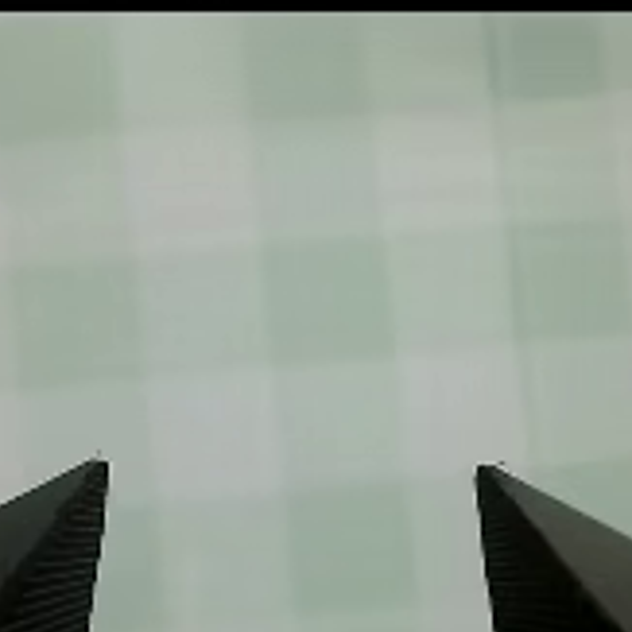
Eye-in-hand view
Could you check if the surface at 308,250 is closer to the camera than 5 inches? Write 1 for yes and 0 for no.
0
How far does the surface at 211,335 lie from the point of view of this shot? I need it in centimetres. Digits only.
29.5
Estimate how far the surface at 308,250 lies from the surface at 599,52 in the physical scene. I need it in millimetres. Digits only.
117
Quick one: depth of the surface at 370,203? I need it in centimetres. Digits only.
30.2
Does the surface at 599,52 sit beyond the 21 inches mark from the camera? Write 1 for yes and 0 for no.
0
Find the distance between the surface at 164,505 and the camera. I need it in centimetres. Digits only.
29.0
